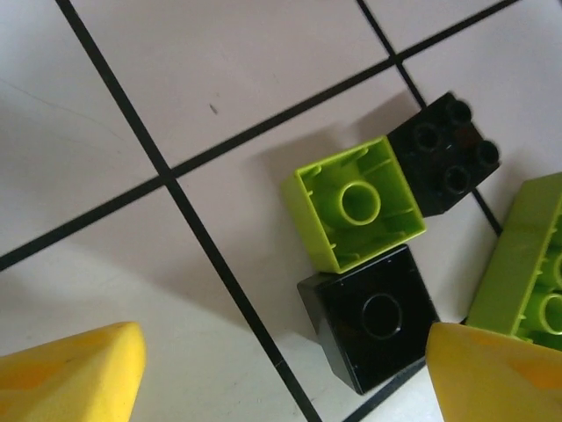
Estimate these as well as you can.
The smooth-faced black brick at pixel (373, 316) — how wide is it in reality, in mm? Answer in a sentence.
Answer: The smooth-faced black brick at pixel (373, 316) measures 36 mm across.
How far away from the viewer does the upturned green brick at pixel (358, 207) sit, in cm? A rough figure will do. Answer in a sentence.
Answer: From the viewpoint of this photo, the upturned green brick at pixel (358, 207) is 11 cm away.
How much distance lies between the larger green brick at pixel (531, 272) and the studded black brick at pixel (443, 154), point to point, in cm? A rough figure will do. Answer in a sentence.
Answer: Between the larger green brick at pixel (531, 272) and the studded black brick at pixel (443, 154), the distance is 5 cm.
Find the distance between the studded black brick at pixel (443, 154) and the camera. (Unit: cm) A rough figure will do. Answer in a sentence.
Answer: The estimated depth of the studded black brick at pixel (443, 154) from the camera is 11 cm.
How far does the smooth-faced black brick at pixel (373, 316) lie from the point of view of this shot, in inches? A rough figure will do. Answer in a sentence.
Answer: Looking through the camera, the smooth-faced black brick at pixel (373, 316) is about 4 in away.
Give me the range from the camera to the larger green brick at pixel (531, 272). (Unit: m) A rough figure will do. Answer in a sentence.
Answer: The range from the camera to the larger green brick at pixel (531, 272) is 0.11 m.
